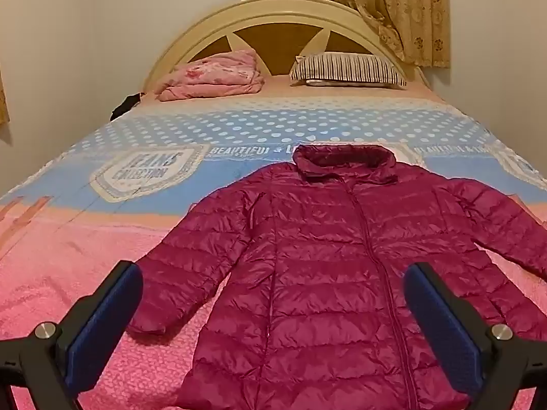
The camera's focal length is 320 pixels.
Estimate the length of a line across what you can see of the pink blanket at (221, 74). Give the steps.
Real span ≈ 53.8 cm
Edges: (160, 81), (259, 70)
Apparent span = √((259 - 160)² + (81 - 70)²) = 100 px
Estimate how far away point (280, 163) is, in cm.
72.7
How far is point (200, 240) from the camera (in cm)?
50.8
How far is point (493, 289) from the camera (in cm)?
33.7
